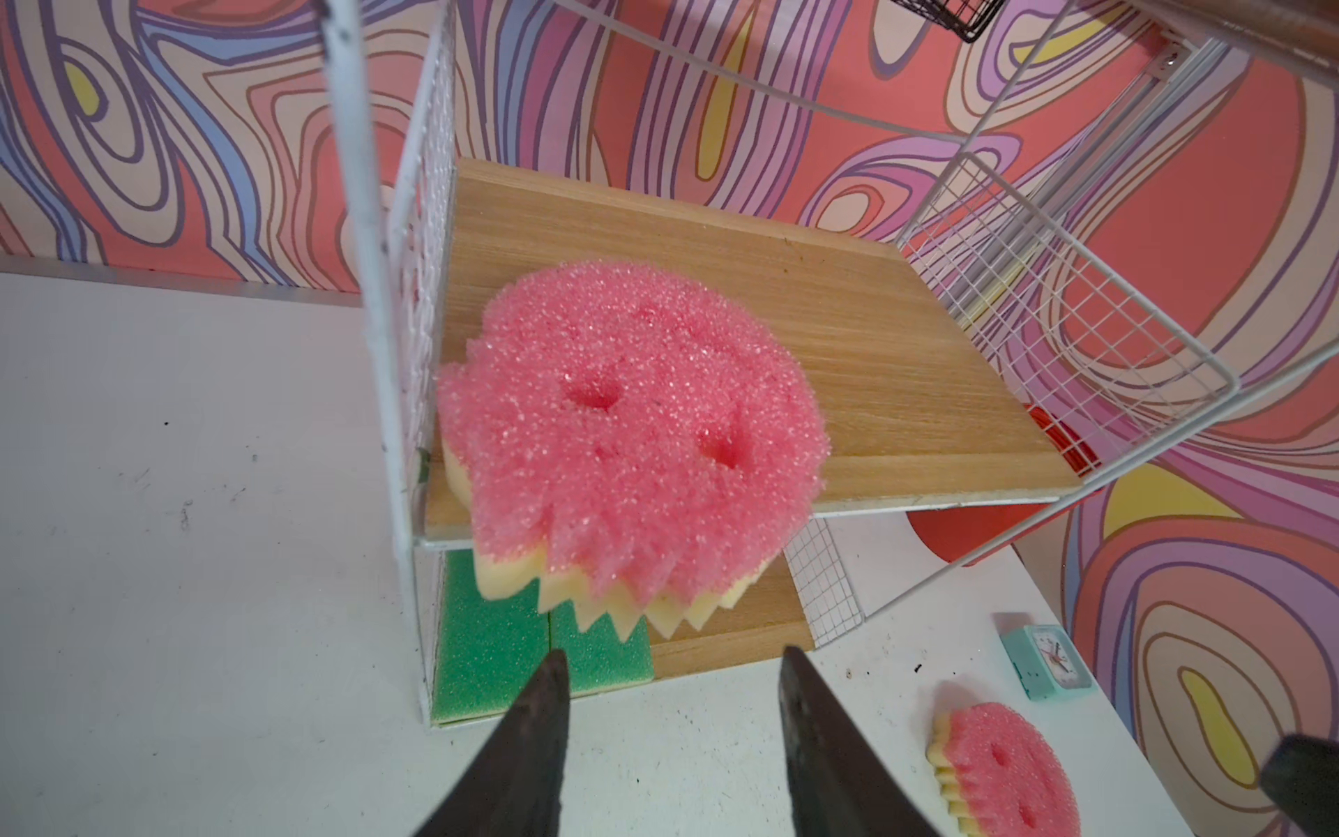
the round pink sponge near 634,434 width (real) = 98 millimeters
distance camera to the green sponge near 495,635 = 303 millimeters
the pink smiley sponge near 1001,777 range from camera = 355 millimeters
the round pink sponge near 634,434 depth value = 114 millimeters
